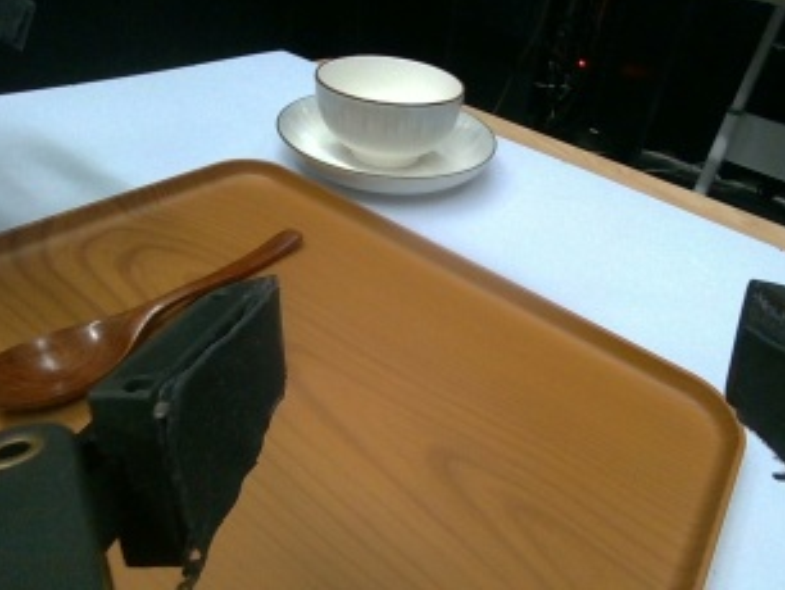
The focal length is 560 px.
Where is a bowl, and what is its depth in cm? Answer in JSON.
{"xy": [404, 106], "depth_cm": 39.0}
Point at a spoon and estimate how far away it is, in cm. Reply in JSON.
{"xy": [44, 370], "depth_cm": 23.7}
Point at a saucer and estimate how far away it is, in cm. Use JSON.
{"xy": [460, 157], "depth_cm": 46.6}
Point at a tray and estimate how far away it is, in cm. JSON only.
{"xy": [498, 455], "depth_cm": 24.7}
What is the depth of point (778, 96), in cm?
163.9
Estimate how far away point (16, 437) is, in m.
0.06
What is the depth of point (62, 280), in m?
0.30
